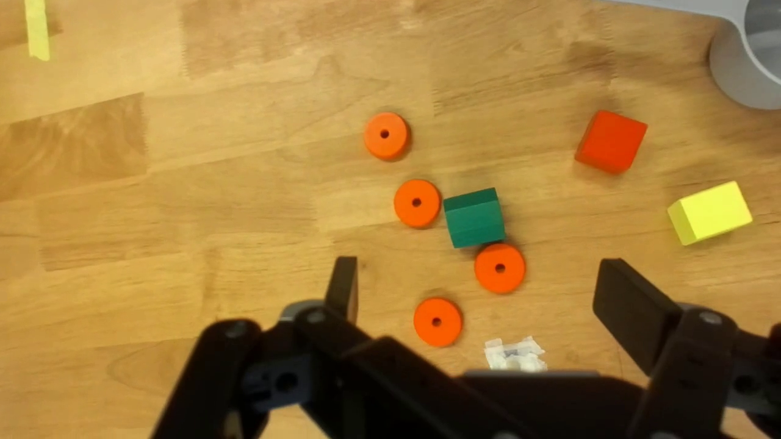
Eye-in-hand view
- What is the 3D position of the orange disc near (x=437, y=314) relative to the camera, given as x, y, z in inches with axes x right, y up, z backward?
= (1.4, -2.8, -13.4)
